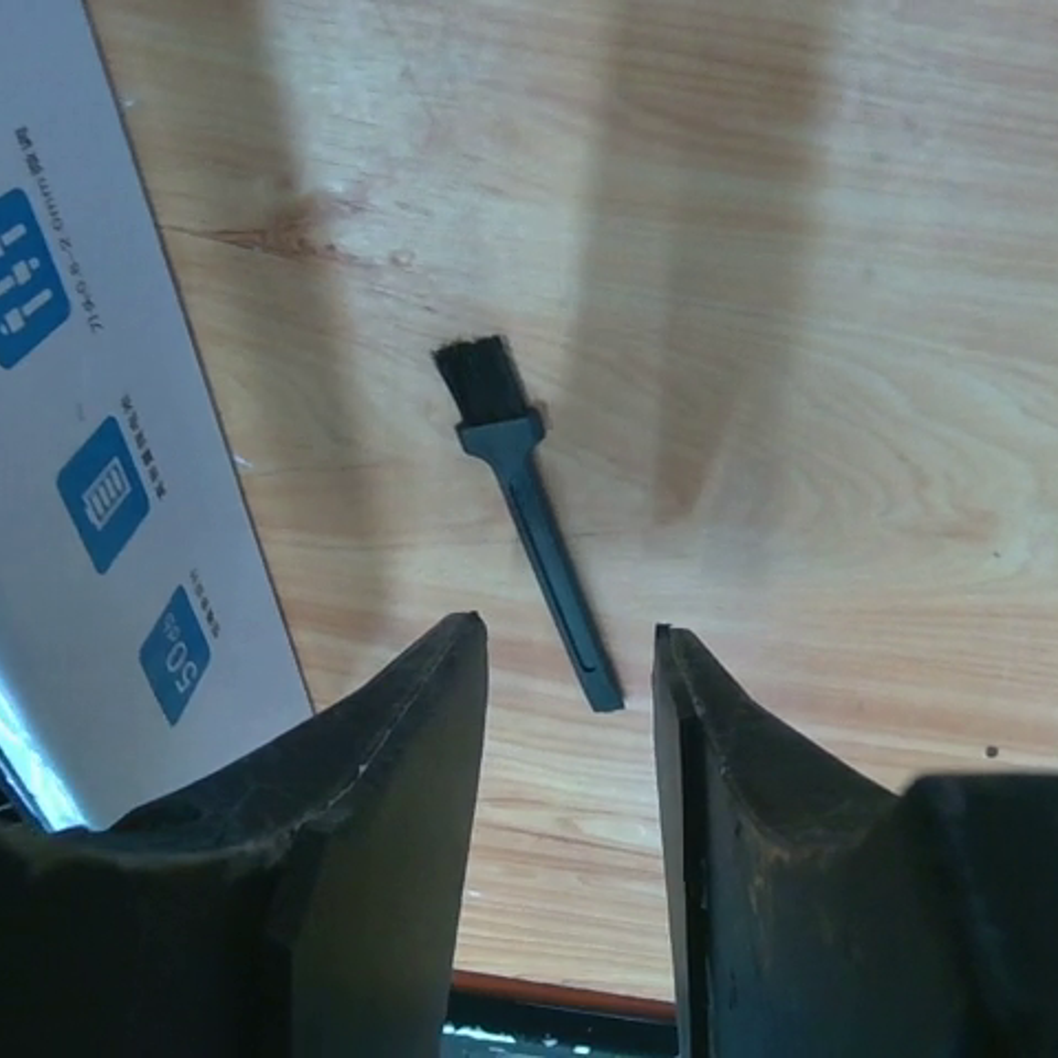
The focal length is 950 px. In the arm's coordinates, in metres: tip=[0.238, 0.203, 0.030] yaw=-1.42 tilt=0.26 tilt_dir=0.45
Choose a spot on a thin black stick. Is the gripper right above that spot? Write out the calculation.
Thin black stick: pixel (527, 519)
Going straight down, the gripper lands at: (576, 572)
Error right in the image ≈ -0.008 m
Error up in the image ≈ 0.010 m
Image right, in the arm's axes = (cos(yaw), sin(yaw)) = (cos(-1.42), sin(-1.42)) = (0.150, -0.989)
Image up, in the arm's axes = (-sin(yaw), cos(yaw)) = (0.989, 0.150)
Move = error right × image right + error up × image up = -0.008 × (0.150, -0.989) + 0.010 × (0.989, 0.150) = (0.009, 0.009) m
New position = tip + move = (0.238, 0.203) + (0.009, 0.009) = (0.247, 0.212) m
Distance to move = √(0.009² + 0.009²) = 0.013 m
Lined up (within 0.02 m)? 0.013 < 0.02, so yes
